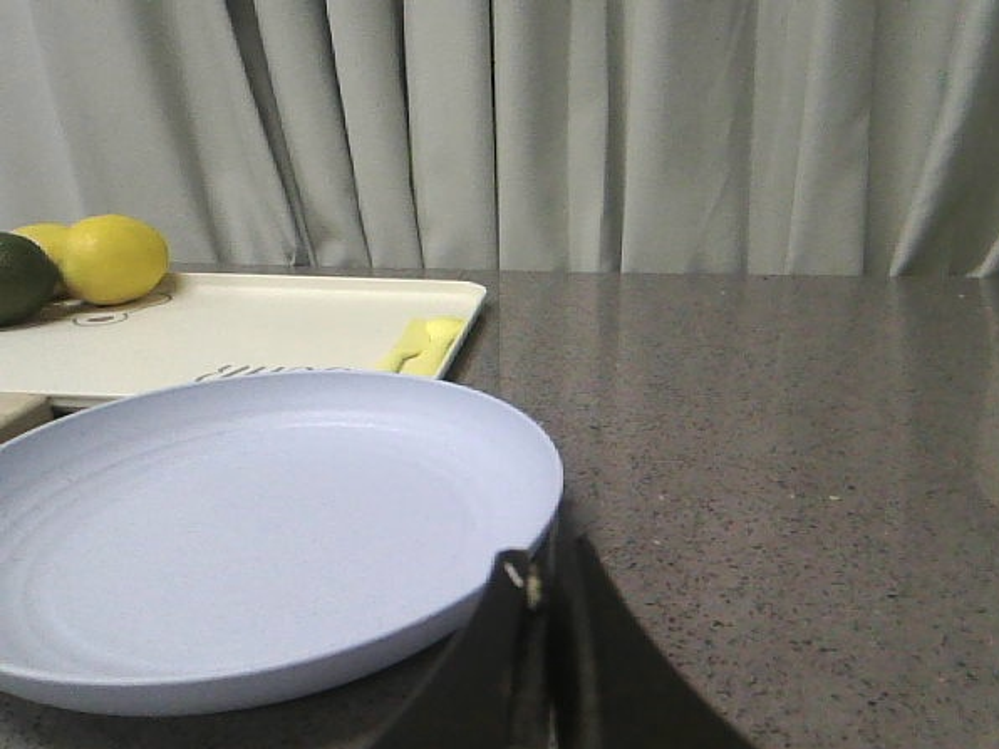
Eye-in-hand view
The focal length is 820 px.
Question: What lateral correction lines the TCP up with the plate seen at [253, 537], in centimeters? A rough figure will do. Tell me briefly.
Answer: 11 centimetres left, more or less.

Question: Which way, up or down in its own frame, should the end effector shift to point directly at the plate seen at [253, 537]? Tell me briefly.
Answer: Shift down.

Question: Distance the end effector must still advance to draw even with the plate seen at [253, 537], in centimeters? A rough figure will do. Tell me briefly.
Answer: 18 centimetres along the approach axis.

